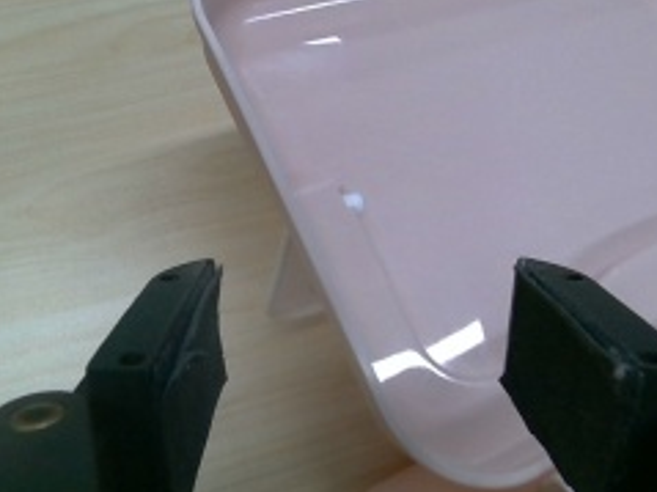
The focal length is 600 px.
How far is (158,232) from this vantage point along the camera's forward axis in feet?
0.794

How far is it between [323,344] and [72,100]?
14.6cm

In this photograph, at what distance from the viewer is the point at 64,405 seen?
68 millimetres

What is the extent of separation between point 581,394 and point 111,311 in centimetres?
18.9

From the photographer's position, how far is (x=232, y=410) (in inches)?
9.12

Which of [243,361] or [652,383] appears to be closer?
[652,383]

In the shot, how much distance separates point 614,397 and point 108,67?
0.791ft

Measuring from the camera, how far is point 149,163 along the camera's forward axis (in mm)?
248

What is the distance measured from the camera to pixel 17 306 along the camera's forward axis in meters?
0.219

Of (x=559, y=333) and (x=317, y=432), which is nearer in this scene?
(x=559, y=333)

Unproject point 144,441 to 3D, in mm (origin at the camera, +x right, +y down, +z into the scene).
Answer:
(-22, 24, 71)

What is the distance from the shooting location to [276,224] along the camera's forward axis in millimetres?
257

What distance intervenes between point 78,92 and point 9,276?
82mm

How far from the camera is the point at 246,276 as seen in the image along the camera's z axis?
0.248 m

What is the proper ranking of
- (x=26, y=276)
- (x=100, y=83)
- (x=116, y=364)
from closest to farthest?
1. (x=116, y=364)
2. (x=26, y=276)
3. (x=100, y=83)

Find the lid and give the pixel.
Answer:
[551,103]

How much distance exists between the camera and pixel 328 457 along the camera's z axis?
23.8 cm

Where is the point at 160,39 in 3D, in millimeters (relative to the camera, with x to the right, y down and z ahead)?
(-75, -91, 265)
